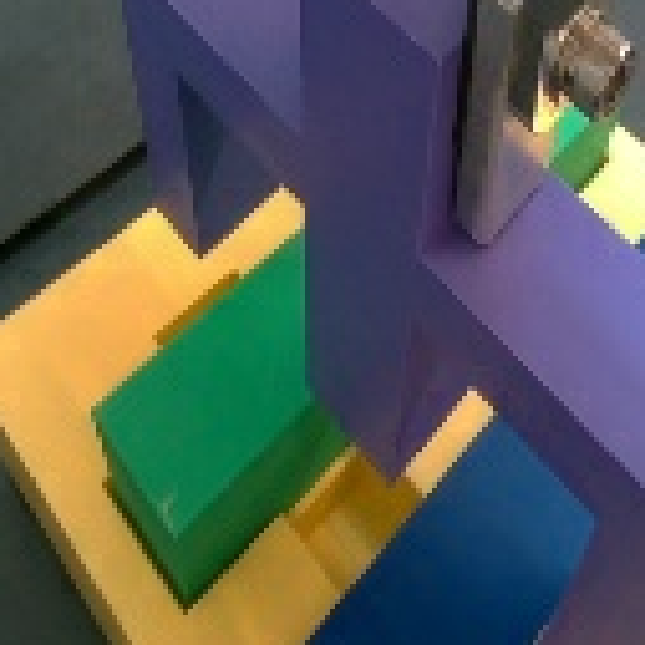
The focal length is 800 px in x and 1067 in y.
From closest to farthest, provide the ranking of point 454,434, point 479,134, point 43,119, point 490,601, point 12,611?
1. point 479,134
2. point 490,601
3. point 454,434
4. point 12,611
5. point 43,119

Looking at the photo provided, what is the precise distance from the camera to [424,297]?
14.4 cm

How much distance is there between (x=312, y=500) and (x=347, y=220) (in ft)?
0.354

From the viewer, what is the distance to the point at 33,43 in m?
0.340

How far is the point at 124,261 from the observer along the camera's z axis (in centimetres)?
27.2

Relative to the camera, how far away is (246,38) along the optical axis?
0.165m

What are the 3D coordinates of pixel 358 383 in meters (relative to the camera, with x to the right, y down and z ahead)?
(0.008, 0.010, 0.182)

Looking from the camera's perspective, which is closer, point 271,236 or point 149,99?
point 149,99

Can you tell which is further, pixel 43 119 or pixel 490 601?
pixel 43 119

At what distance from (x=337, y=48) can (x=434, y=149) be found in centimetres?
2.1

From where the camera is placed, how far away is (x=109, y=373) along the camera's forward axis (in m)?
0.251

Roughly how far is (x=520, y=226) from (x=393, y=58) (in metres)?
0.038

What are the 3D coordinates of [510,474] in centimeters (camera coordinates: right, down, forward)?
(4.8, 2.9, 20.3)

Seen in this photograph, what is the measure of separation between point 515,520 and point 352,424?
0.045m

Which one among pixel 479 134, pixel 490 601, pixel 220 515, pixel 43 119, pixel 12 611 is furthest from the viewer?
pixel 43 119

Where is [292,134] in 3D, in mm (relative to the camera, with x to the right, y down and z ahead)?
(-6, -27, 154)

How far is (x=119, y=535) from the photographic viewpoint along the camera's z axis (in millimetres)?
226

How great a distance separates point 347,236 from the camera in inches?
6.04

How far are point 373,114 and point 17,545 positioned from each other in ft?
0.678

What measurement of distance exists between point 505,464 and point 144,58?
118mm

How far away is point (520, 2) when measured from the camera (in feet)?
0.344

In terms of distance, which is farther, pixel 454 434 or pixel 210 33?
pixel 454 434

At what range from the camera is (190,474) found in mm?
204
